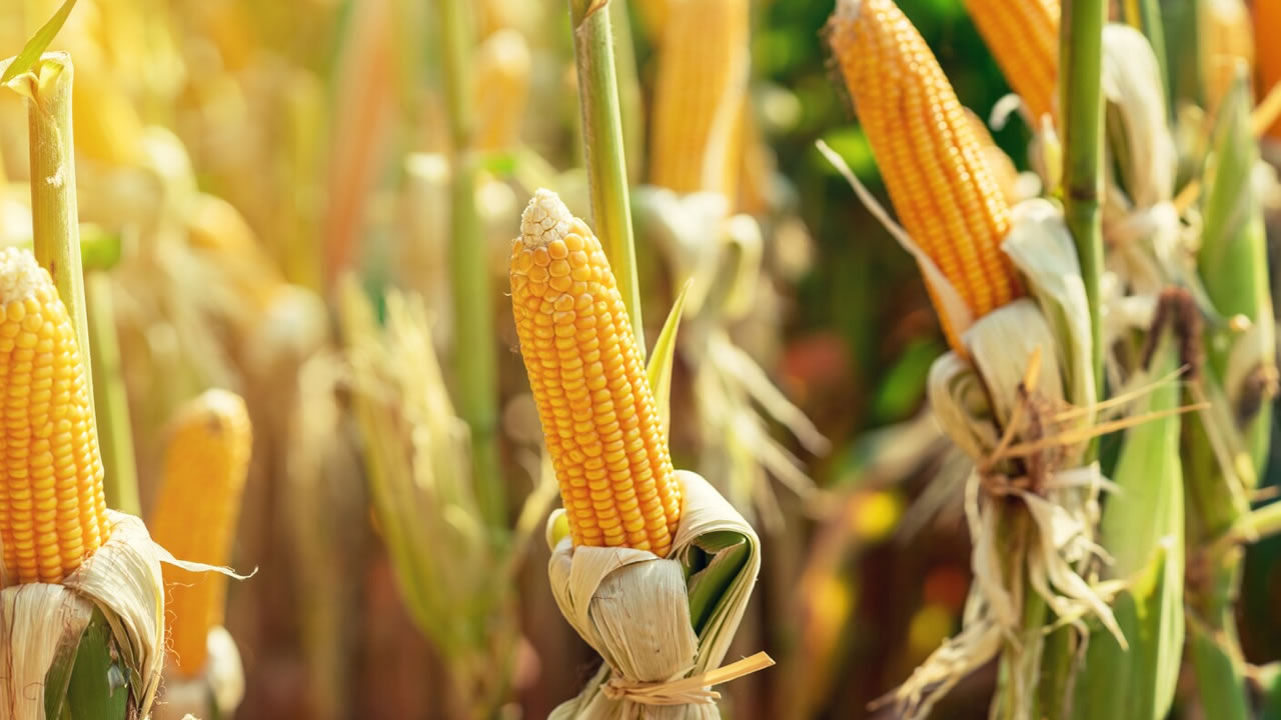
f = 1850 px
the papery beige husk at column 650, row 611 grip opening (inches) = 2.7
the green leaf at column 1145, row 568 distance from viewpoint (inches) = 30.3
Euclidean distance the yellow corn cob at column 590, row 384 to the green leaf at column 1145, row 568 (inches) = 11.4
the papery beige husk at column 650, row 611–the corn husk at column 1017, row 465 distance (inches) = 7.6
